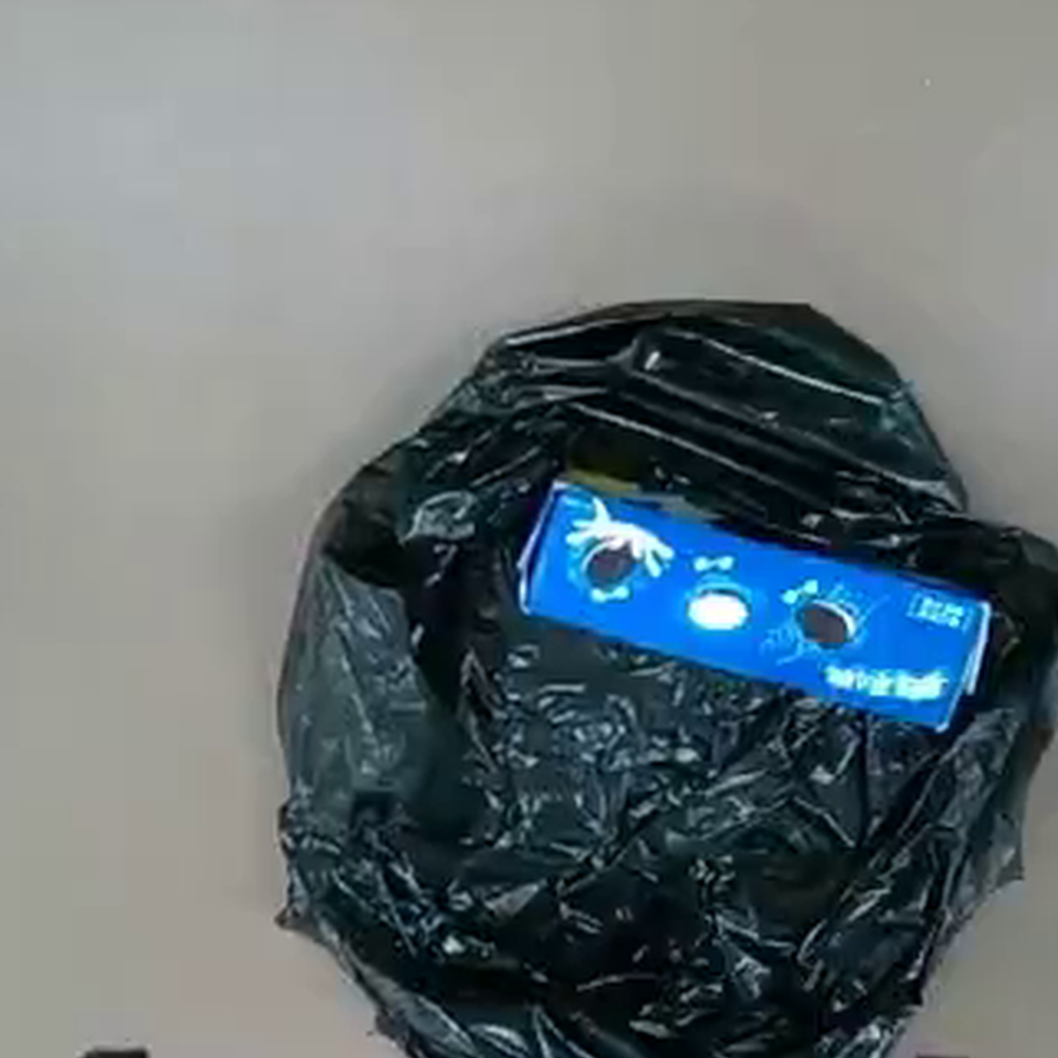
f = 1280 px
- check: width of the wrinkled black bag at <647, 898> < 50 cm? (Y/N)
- Y
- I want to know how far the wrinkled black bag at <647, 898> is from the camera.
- About 0.59 m
